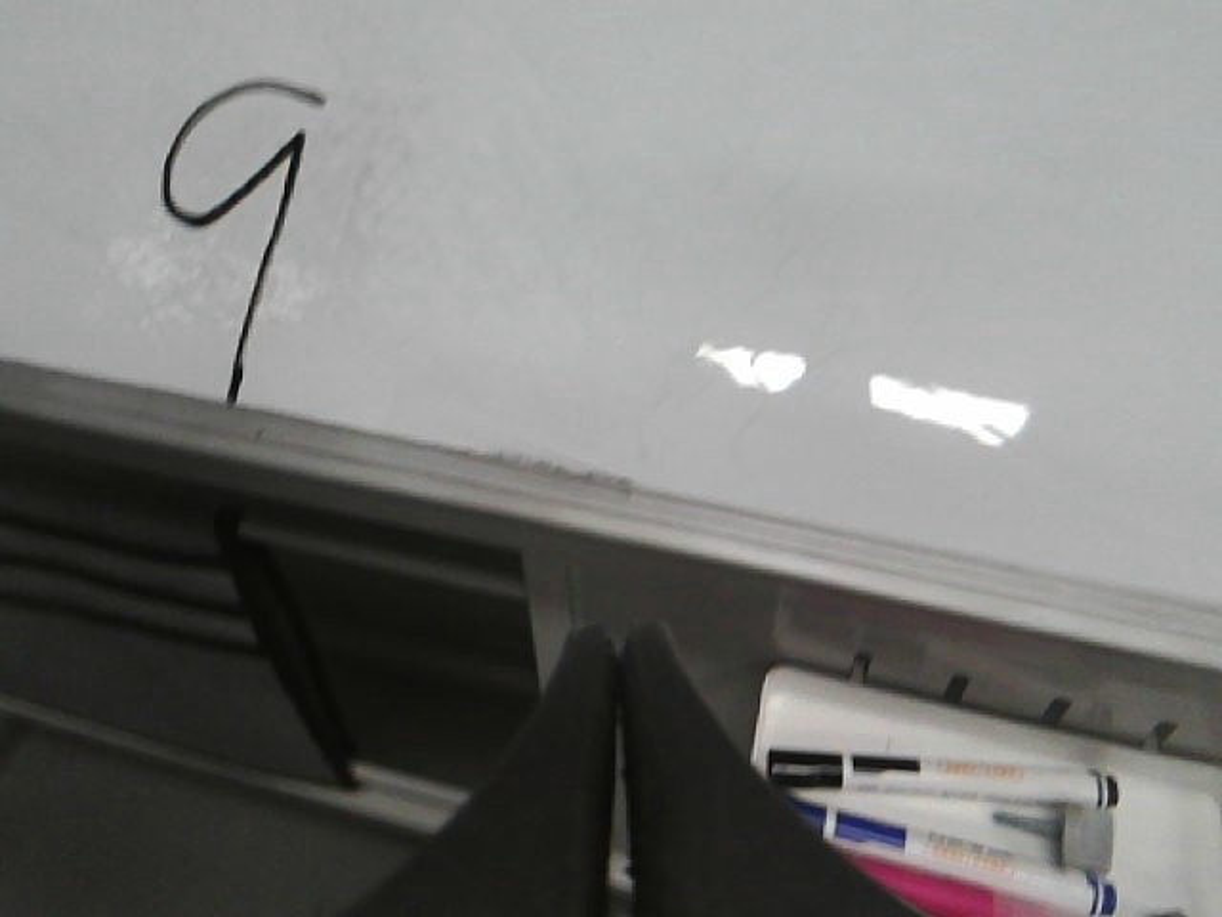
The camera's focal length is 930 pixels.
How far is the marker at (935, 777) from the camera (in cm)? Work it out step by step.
Real span: about 14.5 cm
Edges: (767, 766), (1118, 789)
Apparent span = sqrt((1118 - 767)^2 + (789 - 766)^2) = 352 px
Distance = focal length * real span / apparent span = 930 * 14.5 / 352 = 38.3 cm
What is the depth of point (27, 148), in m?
0.340
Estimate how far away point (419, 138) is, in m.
0.308
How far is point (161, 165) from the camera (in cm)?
33.0
